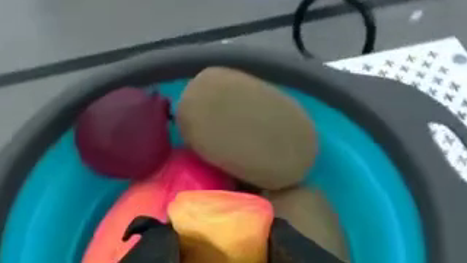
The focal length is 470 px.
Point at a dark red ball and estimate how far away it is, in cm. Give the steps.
Pixel: (121, 127)
Endpoints: (75, 133), (168, 133)
Size in pixels = 168 - 75 = 93 px
Actual size ≈ 4.6 cm
Depth = focal length * actual size / size in pixels = 470 * 4.6 / 93 = 23.2 cm
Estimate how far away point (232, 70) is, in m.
0.228
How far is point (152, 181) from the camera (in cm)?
23.7
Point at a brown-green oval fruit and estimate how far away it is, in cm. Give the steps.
Pixel: (244, 124)
Endpoints: (181, 95), (313, 161)
Size in pixels = sqrt((313 - 181)^2 + (161 - 95)^2) = 148 px
Actual size ≈ 6.9 cm
Depth = focal length * actual size / size in pixels = 470 * 6.9 / 148 = 21.9 cm
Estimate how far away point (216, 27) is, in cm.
184.4
